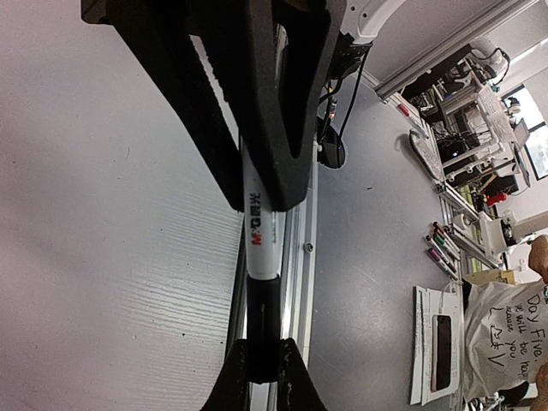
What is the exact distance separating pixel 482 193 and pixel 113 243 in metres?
4.322

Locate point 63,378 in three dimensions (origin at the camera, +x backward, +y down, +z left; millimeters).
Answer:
(-177, 154, 176)

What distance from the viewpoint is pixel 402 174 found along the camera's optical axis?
0.580 m

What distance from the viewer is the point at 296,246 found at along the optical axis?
0.349 metres

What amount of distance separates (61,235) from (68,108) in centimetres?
14.3

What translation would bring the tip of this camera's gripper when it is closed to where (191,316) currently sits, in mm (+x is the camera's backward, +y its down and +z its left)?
(-171, 62, 74)

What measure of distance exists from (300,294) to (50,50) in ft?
1.425

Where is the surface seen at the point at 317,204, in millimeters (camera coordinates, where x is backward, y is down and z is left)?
(-398, 6, -70)

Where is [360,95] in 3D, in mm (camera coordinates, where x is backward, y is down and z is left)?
(-603, -235, -212)

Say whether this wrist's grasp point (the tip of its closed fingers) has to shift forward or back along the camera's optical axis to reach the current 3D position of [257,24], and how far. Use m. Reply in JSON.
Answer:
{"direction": "back", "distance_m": 0.040}

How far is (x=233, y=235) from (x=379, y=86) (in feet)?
1.872

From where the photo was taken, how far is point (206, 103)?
7.5 centimetres

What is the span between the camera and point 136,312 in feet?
0.780

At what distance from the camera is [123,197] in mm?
269

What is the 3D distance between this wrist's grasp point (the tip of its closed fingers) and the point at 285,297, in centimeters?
23.1

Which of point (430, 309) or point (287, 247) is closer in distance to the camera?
point (287, 247)

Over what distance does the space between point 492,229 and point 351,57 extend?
2.466 ft

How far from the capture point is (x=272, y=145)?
7.1 cm

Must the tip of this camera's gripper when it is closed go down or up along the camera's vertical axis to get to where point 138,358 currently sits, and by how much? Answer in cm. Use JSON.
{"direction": "down", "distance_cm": 9.2}

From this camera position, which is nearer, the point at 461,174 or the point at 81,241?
the point at 81,241

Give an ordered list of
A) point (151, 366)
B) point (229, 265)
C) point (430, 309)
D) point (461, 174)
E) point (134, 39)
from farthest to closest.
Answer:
point (461, 174)
point (430, 309)
point (229, 265)
point (151, 366)
point (134, 39)

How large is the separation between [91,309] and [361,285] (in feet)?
1.127

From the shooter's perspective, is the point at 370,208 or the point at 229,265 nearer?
the point at 229,265

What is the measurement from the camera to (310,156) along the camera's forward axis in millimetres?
90

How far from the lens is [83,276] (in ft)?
0.727

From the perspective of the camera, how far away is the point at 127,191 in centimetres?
27.3

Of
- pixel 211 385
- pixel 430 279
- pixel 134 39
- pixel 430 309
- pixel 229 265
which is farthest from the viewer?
pixel 430 279
